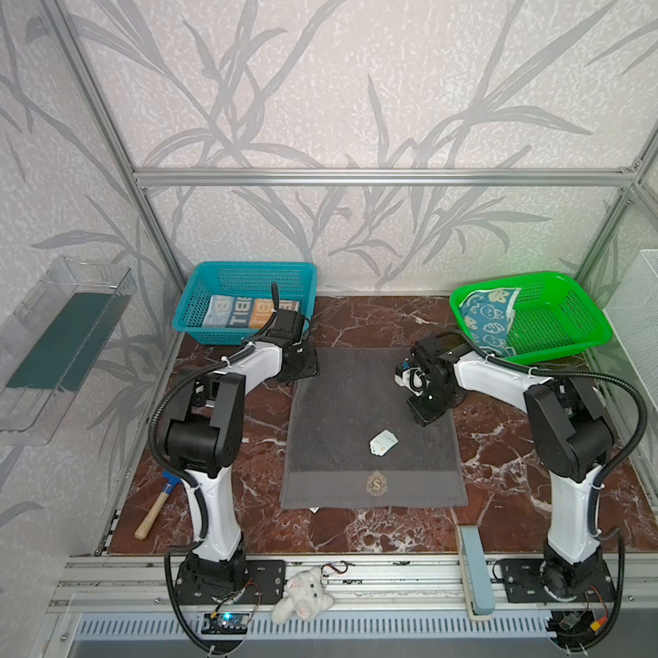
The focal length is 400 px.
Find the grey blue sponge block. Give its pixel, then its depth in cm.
(481, 588), 69.8 cm
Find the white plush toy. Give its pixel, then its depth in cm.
(306, 594), 70.7 cm
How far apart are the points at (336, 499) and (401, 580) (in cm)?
19.3
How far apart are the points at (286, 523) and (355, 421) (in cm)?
26.1
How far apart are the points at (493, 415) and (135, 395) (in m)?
0.89
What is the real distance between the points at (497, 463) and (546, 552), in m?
0.23
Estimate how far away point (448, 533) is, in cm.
81.1
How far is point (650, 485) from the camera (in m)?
0.92
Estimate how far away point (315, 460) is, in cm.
89.8
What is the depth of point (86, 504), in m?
0.83
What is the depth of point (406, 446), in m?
0.92
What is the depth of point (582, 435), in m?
0.54
